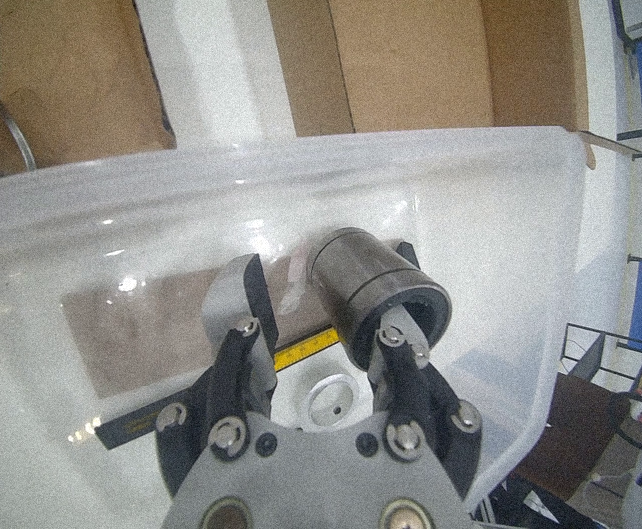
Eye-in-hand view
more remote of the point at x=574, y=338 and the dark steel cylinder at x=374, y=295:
point at x=574, y=338
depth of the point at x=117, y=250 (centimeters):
11.5
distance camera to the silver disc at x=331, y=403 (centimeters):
19.2
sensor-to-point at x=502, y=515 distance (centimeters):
170.5
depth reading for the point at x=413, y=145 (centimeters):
6.5
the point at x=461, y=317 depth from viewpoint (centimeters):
24.8
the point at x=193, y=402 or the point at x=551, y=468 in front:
point at x=193, y=402
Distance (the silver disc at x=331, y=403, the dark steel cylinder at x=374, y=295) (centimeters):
13.0
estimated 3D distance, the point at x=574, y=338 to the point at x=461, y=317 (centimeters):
280.7
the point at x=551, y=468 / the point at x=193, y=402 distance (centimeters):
112.5
